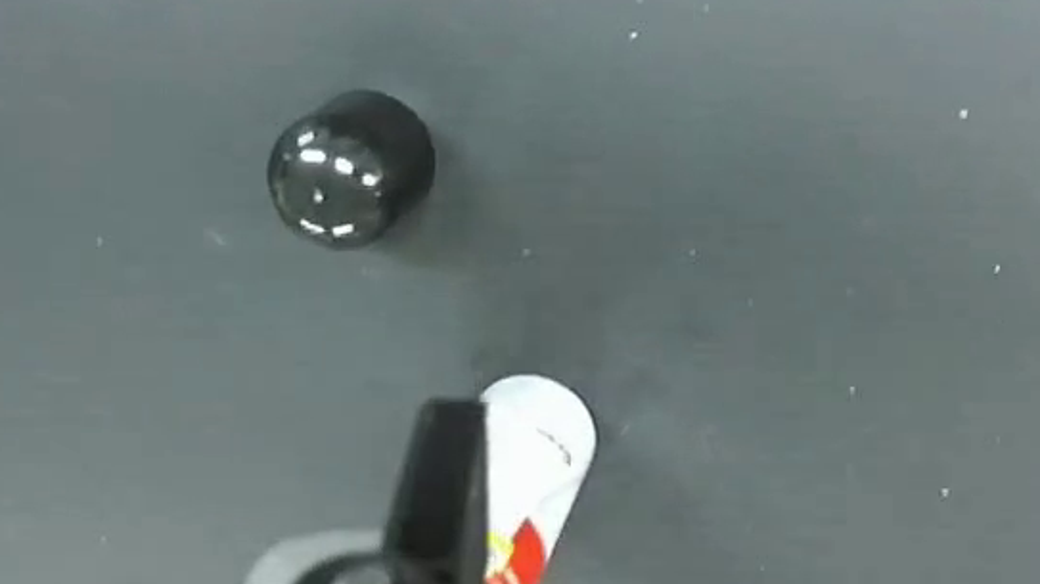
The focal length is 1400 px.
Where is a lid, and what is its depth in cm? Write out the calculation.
Position in the image: (351, 169)
Edges: (286, 223), (413, 113)
Size in pixels = sqrt((413 - 286)**2 + (223 - 113)**2) = 168 px
Actual size ~ 6.4 cm
Depth = focal length * actual size / size in pixels = 1400 * 6.4 / 168 = 53.3 cm
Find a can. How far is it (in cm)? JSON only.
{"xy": [539, 450], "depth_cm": 52.4}
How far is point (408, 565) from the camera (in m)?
0.118
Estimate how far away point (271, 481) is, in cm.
61.4
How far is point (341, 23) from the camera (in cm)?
53.2
